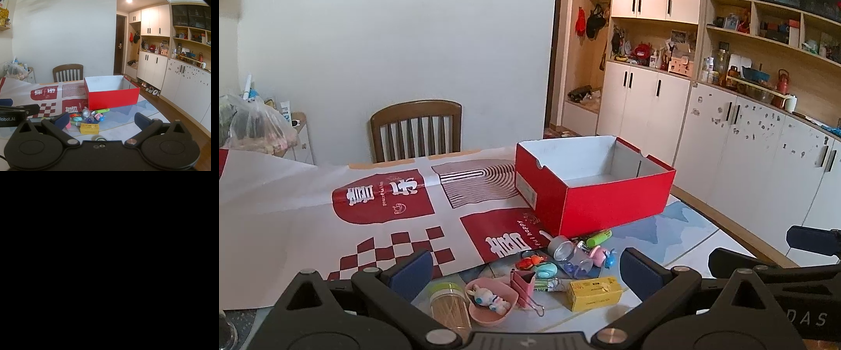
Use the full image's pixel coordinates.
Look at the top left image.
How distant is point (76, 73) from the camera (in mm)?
1476

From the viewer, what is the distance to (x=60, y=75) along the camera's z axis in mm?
1364

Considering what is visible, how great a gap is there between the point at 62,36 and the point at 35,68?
613mm

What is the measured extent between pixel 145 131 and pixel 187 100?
2.120 m

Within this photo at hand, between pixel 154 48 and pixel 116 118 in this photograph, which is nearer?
pixel 116 118

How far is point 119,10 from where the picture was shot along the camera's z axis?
8.374 feet

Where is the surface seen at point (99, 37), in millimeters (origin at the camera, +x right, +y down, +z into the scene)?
(-85, -742, 1415)

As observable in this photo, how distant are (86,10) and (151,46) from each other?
6.943 ft

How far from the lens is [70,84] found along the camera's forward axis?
777mm

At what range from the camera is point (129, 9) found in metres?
2.461

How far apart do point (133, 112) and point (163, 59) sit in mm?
2015

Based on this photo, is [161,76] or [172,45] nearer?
[172,45]

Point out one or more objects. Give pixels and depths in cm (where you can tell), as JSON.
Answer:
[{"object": "tape roll", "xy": [100, 139]}, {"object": "clear bottle", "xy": [88, 114]}, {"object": "yellow carton", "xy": [89, 128], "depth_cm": 34.8}, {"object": "green highlighter", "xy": [103, 110], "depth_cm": 46.5}]

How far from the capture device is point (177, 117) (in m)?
1.517

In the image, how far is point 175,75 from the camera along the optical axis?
1694 millimetres

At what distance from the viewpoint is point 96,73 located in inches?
63.70

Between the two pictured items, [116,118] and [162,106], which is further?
[162,106]

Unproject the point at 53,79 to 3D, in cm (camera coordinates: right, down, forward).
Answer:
(-78.1, -10.3, 137.1)
